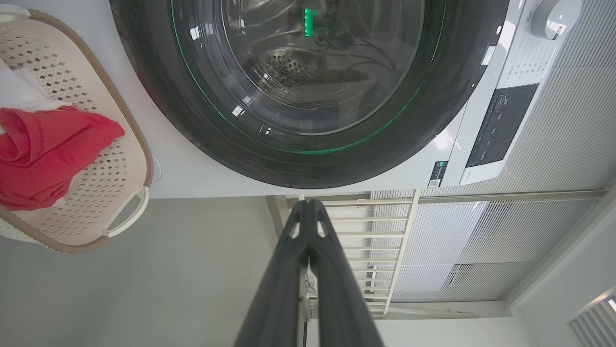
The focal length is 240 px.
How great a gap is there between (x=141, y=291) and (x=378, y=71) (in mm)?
757

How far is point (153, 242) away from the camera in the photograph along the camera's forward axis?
2.157 ft

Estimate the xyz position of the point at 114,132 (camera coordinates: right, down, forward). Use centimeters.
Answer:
(-35.0, -9.5, 40.7)

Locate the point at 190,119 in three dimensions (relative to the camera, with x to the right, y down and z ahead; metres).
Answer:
(-0.195, -0.107, 0.379)

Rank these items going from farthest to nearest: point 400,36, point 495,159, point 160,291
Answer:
point 160,291
point 495,159
point 400,36

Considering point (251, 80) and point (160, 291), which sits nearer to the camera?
point (251, 80)

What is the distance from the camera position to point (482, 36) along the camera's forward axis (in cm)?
27.3

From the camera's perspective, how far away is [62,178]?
0.337 meters

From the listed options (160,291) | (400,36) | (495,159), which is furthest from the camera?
(160,291)

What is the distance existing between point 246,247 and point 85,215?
3.211ft

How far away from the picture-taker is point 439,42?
1.011 feet

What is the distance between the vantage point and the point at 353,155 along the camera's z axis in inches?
16.29

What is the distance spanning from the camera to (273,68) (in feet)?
1.296

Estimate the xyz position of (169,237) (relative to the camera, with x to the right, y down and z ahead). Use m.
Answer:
(-0.439, 0.165, 0.724)

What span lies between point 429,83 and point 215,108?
1.084ft

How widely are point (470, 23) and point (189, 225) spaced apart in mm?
903

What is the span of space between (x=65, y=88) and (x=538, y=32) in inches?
29.32

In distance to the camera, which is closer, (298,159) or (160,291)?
(298,159)

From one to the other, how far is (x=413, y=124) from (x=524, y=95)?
0.209 m

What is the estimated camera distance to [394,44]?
1.107ft

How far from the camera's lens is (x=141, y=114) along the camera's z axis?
1.399ft

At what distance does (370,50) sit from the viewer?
13.85 inches
